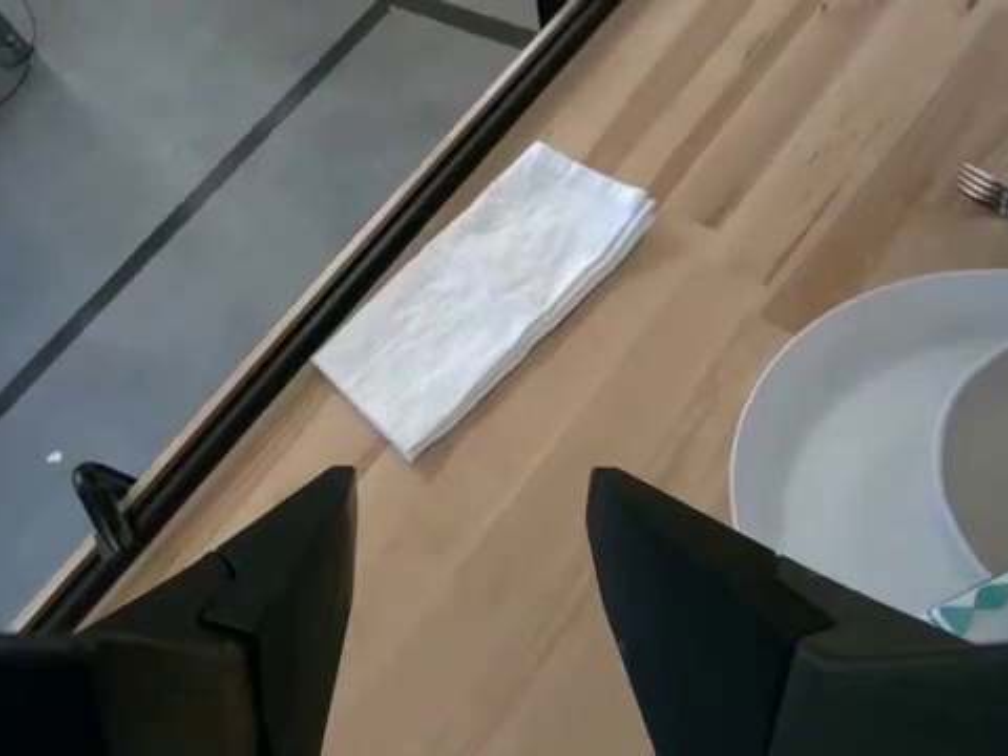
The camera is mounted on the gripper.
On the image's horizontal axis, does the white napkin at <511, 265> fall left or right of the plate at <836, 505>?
Left.
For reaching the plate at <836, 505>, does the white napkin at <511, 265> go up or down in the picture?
Down.
